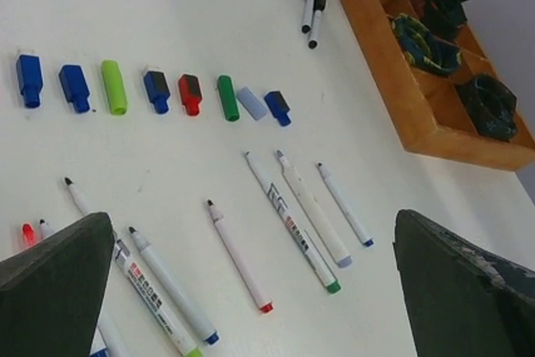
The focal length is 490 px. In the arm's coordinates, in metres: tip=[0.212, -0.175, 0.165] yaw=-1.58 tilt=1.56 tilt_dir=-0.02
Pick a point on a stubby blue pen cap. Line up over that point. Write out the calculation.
Stubby blue pen cap: at (30, 78)
Spot straight below the gripper: (79, 356)
Offset right in the image ≈ -0.070 m
Offset up in the image ≈ 0.154 m
Image right, in the arm's axes = (cos(yaw), sin(yaw)) = (cos(-1.58), sin(-1.58)) = (-0.009, -1.000)
Image up, in the arm's axes = (-sin(yaw), cos(yaw)) = (1.000, -0.009)
Move = offset right × image right + offset up × image up = -0.070 × (-0.009, -1.000) + 0.154 × (1.000, -0.009) = (0.155, 0.069) m
Goal = tip + move = (0.212, -0.175) + (0.155, 0.069) = (0.367, -0.106) m
Length of the move = √(0.155² + 0.069²) = 0.170 m
Already lined up (within 0.02 m)? 0.170 ≥ 0.02, so no
